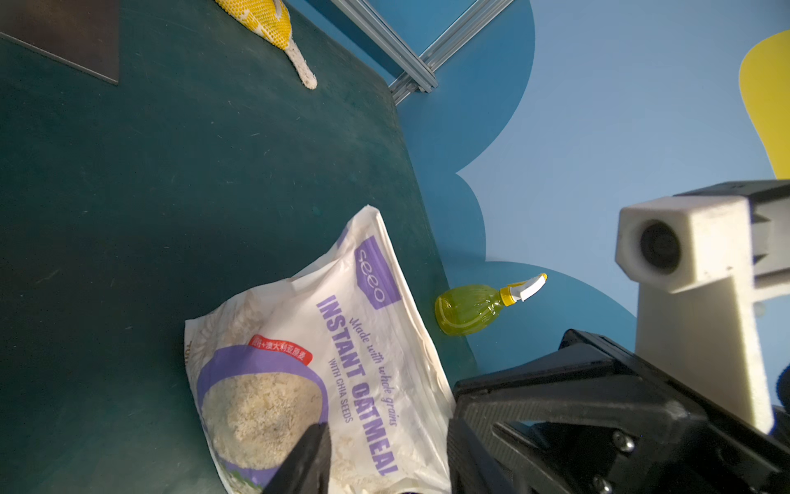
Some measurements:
The gripper must shift which way to line up with the bag at [314, 348], left or right?
=> left
Given the gripper's current pointing direction, how far ahead of the fingertips is the bag at [314, 348]? Give it in cm. Just the number.
=> 4.8
